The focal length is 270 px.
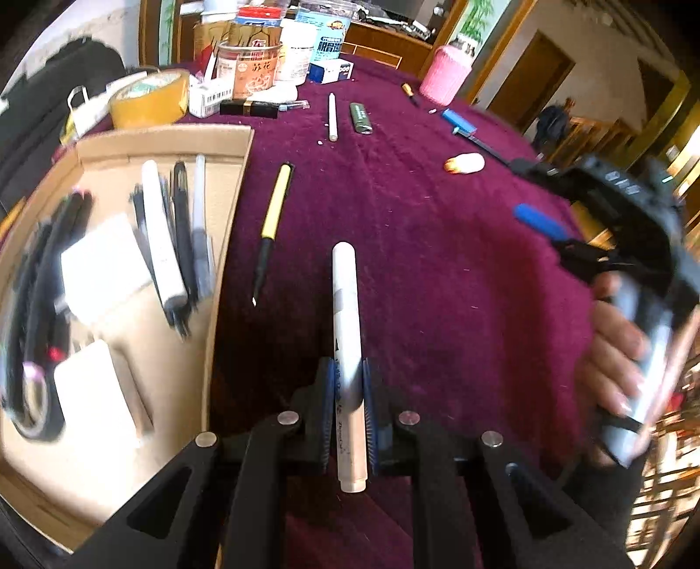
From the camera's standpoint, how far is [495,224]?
0.928ft

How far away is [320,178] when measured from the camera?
227mm

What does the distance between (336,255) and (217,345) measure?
86 mm

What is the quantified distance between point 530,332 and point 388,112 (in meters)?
0.365

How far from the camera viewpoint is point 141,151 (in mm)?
167

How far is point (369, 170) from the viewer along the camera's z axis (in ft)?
0.832

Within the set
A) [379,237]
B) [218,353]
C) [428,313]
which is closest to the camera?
[218,353]

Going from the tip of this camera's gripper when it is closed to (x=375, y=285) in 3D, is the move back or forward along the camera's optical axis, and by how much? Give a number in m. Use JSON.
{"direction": "forward", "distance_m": 0.059}

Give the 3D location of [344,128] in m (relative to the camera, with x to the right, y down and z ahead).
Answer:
(-0.005, -0.203, 0.283)

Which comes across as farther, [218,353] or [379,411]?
[218,353]

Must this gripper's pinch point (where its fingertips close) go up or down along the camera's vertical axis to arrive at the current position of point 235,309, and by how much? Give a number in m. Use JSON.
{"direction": "up", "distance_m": 0.025}

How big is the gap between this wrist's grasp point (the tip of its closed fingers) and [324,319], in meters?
0.044

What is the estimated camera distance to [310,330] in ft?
0.529

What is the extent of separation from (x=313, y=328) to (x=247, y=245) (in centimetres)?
7.4

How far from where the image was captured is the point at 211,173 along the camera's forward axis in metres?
0.193

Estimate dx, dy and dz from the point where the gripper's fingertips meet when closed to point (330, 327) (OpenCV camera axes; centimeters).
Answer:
(-1.1, -1.4, 3.5)

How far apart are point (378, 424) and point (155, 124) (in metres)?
0.351

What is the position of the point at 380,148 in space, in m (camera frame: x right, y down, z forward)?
(0.038, -0.172, 0.282)

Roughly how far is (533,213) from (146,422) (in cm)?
31.8

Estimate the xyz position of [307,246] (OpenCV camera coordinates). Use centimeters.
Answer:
(-2.9, -3.4, 18.9)

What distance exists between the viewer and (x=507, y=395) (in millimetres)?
181

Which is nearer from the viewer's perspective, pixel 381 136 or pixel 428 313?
pixel 428 313

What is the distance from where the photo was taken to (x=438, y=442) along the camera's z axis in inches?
2.46

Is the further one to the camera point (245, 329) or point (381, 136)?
point (381, 136)

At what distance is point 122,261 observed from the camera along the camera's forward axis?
0.109 metres

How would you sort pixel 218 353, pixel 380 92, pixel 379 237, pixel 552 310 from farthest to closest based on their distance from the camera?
pixel 380 92 → pixel 552 310 → pixel 379 237 → pixel 218 353

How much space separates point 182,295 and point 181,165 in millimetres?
138
